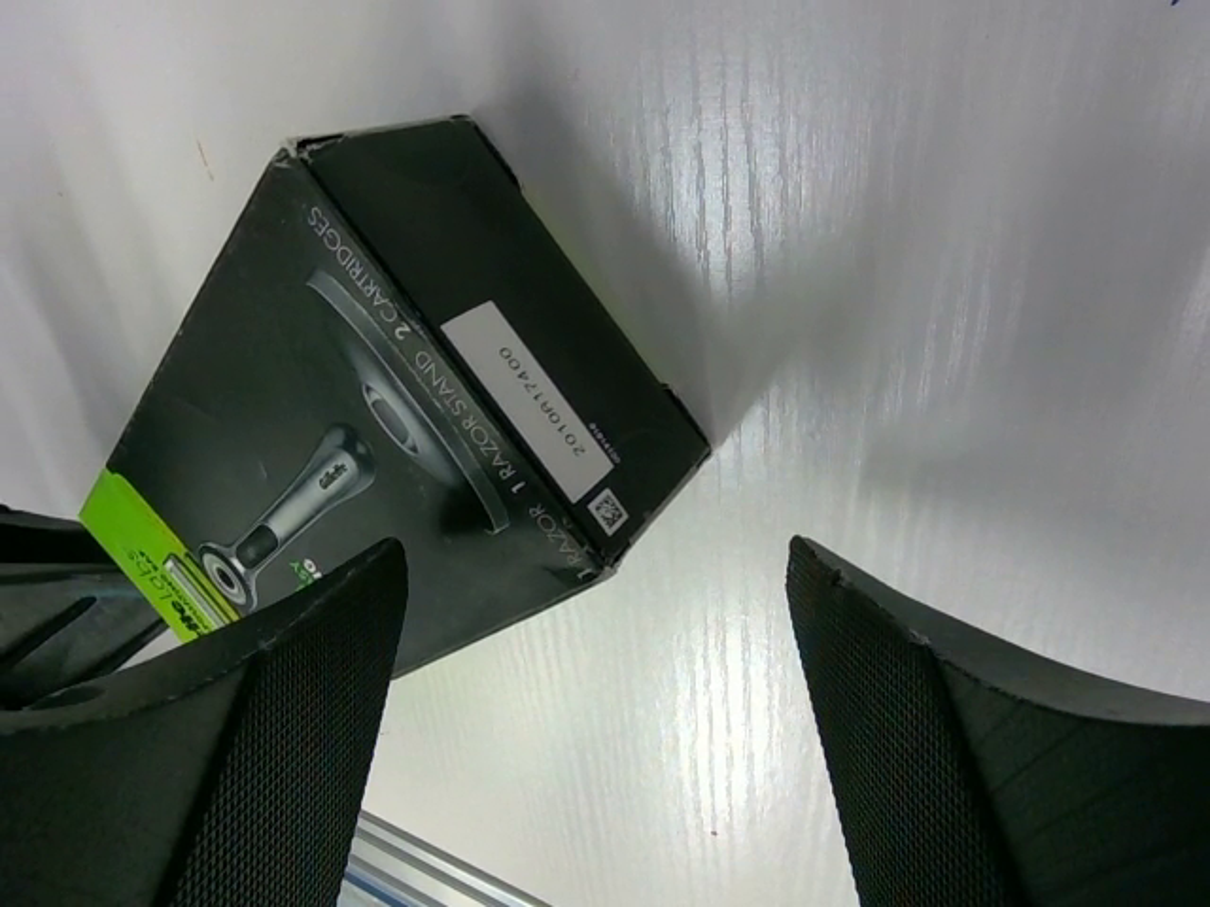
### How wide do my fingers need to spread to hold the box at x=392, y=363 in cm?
9.3 centimetres.

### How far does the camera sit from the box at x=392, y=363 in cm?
13.5 centimetres.

